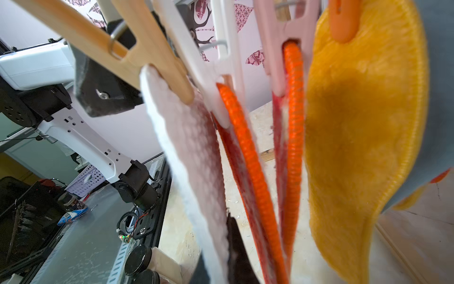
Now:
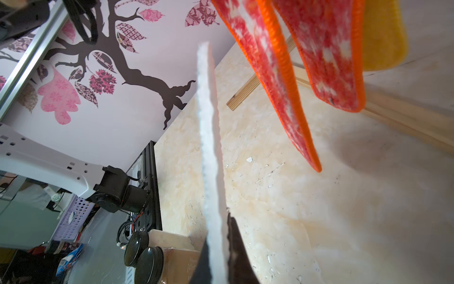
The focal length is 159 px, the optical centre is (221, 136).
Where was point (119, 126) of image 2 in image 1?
hidden
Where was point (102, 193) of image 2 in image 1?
[124, 182]
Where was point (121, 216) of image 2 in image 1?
[128, 205]
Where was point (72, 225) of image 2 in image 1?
[85, 185]
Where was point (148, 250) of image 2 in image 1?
[149, 273]
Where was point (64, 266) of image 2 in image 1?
[66, 219]
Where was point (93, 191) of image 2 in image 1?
[118, 178]
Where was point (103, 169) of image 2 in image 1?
[131, 162]
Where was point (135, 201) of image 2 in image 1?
[146, 200]
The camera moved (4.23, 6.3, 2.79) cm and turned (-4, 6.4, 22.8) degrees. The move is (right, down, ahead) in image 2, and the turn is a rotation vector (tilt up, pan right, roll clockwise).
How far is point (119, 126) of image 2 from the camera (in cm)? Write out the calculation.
In image 1: hidden, so can't triangulate
Depth by eye ≈ 66.5 cm
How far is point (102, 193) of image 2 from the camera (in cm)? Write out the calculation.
In image 1: (124, 182)
Lens distortion: small
Without the rotation = (124, 182) rotated by (4, -6.4, -22.8) degrees = (127, 212)
Shift in x = 127 - 102 = 25 px
Pixels from centre = 127 - 221 = -94 px
Depth = (focal length * move right - pixels from centre * move ahead) / shift = (159 * 4.23 - (-94) * 2.79) / 25 = (672.57 - (-262.26)) / 25 = 934.83 / 25 = 37.4 cm
